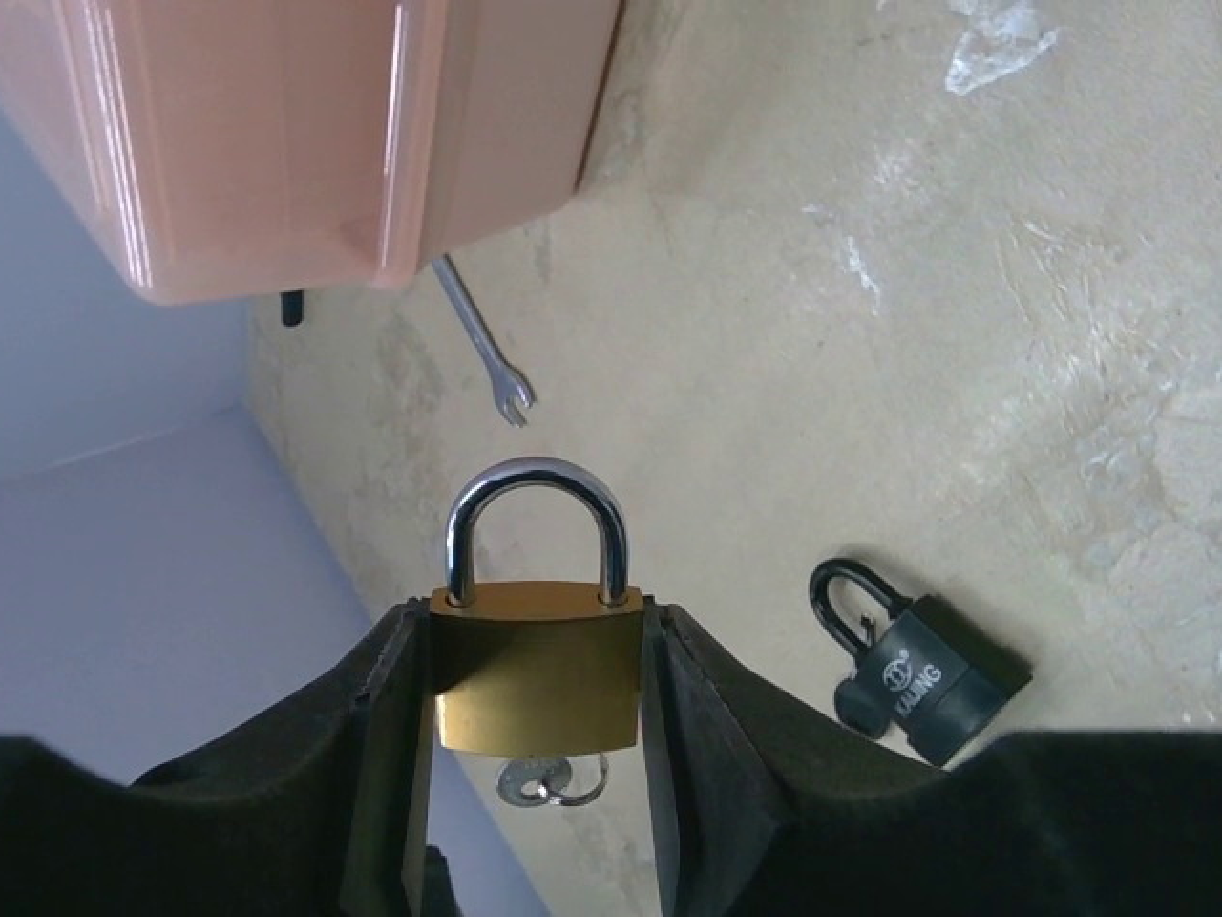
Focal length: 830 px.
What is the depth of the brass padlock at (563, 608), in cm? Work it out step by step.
Physical size ≈ 3.7 cm
Edge pixels: (430, 608), (642, 608)
Size in the image = 642 - 430 = 212 px
Distance = focal length × physical size / size in the image = 830 × 3.7 / 212 = 14.5 cm
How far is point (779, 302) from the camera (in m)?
0.339
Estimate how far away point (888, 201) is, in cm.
28.9
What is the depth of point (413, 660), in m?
0.125
